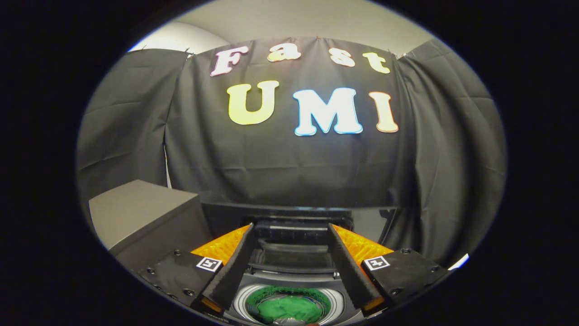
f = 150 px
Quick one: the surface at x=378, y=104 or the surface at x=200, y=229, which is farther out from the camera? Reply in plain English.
The surface at x=378, y=104 is further.
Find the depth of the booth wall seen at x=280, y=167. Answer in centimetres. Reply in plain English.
Its depth is about 77.3 cm.
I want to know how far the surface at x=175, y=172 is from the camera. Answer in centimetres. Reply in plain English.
Close to 71.0 cm.
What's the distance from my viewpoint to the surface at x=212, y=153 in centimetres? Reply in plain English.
The depth is 76.7 cm.
